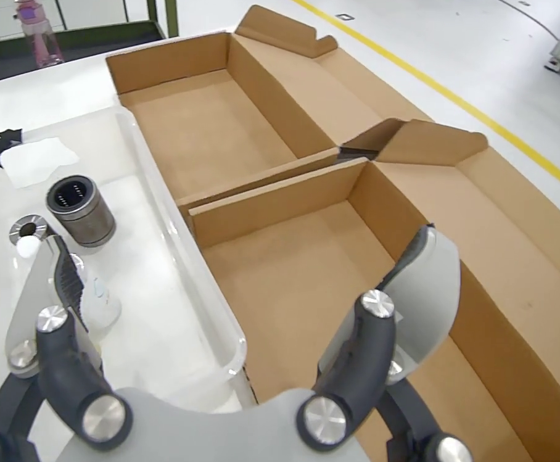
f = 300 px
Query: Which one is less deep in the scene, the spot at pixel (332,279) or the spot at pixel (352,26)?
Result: The spot at pixel (332,279)
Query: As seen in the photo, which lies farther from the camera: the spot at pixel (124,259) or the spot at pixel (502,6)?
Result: The spot at pixel (502,6)
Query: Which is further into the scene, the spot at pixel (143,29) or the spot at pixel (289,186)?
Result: The spot at pixel (143,29)
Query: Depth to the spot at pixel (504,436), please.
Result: About 28.4 centimeters
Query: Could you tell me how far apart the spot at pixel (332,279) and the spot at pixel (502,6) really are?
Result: About 428.7 centimeters
